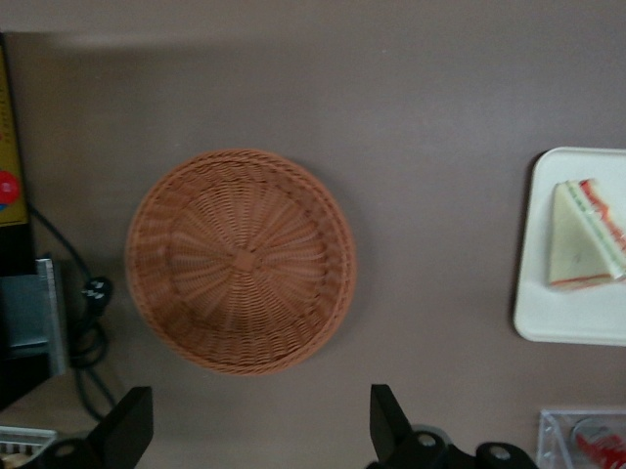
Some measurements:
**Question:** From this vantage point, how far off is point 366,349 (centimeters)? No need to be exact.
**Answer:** It's roughly 54 centimeters from the lens.

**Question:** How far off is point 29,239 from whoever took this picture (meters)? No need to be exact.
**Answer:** The camera is 0.53 meters from point 29,239.

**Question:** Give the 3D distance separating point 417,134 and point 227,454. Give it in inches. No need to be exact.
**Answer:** I'd say 21 inches.

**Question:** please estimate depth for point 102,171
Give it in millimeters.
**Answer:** 527 millimeters from the camera.

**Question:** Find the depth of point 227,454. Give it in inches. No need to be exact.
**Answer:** It's about 22 inches away.

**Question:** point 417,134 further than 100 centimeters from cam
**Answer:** no

